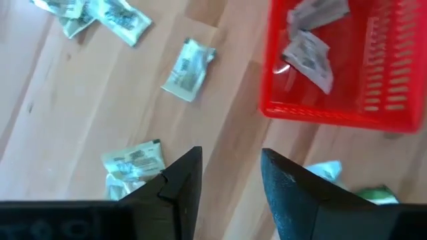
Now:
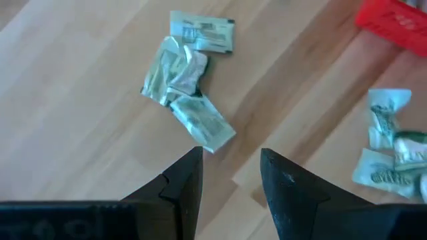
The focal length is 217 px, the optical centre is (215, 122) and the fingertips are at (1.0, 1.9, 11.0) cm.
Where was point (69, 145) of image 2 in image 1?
out of view
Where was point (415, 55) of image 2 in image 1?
[332, 124]
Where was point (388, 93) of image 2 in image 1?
[320, 166]
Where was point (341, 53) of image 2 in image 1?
[265, 135]
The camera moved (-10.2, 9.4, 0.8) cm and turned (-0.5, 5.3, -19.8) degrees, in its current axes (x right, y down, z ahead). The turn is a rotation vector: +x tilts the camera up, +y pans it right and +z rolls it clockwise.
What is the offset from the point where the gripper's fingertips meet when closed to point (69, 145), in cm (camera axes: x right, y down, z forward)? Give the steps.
In image 1: out of view, so can't triangulate
Depth ≈ 21.0 cm
Right of the camera ≈ -14.3 cm
Down from the camera ≈ 2.2 cm
Offset = (right, down, depth) - fingertips = (-14.3, 2.2, 21.0) - (1.0, 1.9, 11.0) = (-15.3, 0.3, 10.0) cm
Between the fingers? no
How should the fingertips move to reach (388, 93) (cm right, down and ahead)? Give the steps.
In image 1: (320, 166)
Lens distortion: small
Without the rotation = (320, 166) rotated by (0.5, -5.3, 19.8) degrees = (277, 191)
Disparity in x = 277 - 388 = -111 px
Pixels from centre = 277 - 215 = 62 px
Depth = (focal length × move right - pixels from centre × move ahead) / disparity = (217 × (-10.2) - 62 × 0.8) / (-111) = (-2213.4 - 49.6) / (-111) = -2263 / (-111) = 20.4 cm
Right of the camera ≈ 16.6 cm
Down from the camera ≈ -2.7 cm
Offset = (right, down, depth) - fingertips = (16.6, -2.7, 20.4) - (1.0, 1.9, 11.0) = (15.6, -4.6, 9.4) cm
Between the fingers? no
